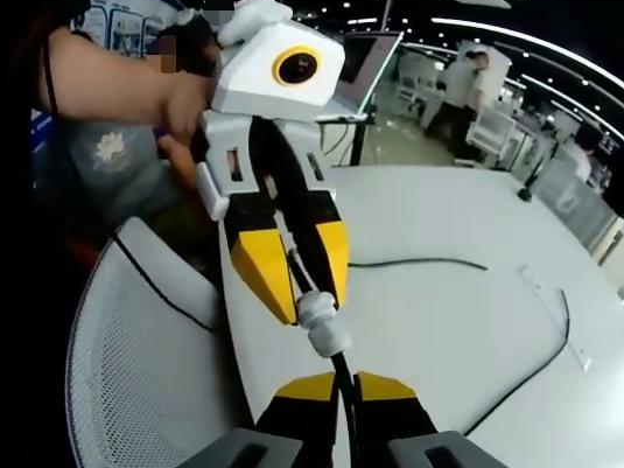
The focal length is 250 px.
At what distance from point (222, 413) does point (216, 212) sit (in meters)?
0.24

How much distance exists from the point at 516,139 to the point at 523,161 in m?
1.13

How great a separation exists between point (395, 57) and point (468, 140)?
2.96 meters

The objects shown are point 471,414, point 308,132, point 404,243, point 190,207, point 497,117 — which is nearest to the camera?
point 308,132

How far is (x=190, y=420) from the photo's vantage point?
0.18 metres

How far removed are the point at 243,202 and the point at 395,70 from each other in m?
5.44

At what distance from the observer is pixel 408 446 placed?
0.04 metres

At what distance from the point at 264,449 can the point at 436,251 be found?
1.519 ft

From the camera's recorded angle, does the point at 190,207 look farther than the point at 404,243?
Yes

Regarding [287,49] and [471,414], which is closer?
[287,49]

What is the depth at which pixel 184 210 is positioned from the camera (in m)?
0.71

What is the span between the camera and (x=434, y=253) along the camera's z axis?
0.43 metres

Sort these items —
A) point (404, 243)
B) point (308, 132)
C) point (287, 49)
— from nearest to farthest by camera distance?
point (287, 49) → point (308, 132) → point (404, 243)

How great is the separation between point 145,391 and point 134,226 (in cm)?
17.3

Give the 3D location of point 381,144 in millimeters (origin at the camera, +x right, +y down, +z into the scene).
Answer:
(868, -1165, 2936)

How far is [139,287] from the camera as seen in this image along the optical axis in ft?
0.70

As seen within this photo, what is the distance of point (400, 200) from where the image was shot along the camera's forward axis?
1.810ft

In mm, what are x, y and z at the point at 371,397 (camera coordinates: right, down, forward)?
(21, 59, 74)

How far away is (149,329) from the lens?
0.20 meters

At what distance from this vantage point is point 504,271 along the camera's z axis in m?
0.41

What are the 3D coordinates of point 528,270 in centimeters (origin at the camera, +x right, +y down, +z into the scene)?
(50.7, 7.4, 41.2)

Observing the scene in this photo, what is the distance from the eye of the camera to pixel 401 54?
3831 mm

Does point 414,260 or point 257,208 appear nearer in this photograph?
point 257,208
